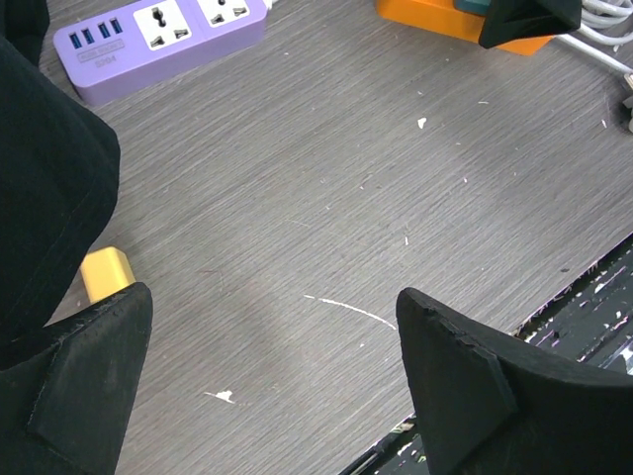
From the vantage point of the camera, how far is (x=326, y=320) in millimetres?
340

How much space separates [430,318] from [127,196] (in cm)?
27.2

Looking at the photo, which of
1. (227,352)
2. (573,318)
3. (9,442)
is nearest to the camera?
(9,442)

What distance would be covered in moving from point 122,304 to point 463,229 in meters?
0.32

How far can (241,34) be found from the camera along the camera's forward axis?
333 millimetres

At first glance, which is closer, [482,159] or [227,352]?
[227,352]

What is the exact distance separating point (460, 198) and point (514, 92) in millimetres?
118

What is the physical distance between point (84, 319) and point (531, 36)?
379mm

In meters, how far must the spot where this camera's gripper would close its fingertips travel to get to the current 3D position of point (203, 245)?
0.19

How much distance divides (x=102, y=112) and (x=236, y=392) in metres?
0.24

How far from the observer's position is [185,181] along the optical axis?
0.33 m

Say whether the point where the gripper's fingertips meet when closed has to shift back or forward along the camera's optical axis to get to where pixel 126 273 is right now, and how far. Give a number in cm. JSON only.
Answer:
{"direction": "forward", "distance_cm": 13.2}

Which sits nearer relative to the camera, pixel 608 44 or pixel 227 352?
pixel 227 352

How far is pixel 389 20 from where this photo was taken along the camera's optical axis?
1.260 feet

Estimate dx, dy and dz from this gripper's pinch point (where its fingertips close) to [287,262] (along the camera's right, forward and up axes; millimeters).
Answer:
(-8, 190, -1)

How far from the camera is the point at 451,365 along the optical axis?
102 mm

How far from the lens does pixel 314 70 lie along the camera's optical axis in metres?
0.36

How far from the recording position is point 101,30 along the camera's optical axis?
0.981ft

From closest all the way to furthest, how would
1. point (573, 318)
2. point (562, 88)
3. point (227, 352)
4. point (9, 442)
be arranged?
1. point (9, 442)
2. point (227, 352)
3. point (573, 318)
4. point (562, 88)

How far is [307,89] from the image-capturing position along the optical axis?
36.2 cm

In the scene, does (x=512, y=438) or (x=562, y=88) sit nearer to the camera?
(x=512, y=438)

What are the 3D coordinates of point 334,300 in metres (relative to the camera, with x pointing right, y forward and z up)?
(0.014, 0.344, -0.050)

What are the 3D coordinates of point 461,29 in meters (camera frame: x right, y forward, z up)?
(0.120, 0.367, 0.174)

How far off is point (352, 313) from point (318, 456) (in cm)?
11.2

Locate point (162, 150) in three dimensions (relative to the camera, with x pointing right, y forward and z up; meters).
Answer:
(-0.122, 0.327, 0.068)

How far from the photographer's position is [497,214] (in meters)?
0.39

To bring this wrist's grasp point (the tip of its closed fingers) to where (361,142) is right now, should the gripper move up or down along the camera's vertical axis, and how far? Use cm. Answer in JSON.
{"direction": "up", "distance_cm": 9.9}
